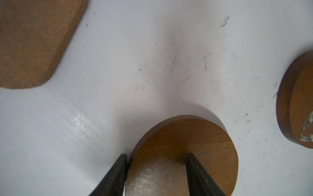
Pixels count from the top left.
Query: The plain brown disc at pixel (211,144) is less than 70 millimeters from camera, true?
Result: No.
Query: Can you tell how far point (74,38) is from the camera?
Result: 3.0 inches.
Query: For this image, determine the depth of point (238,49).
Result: 4.1 inches.
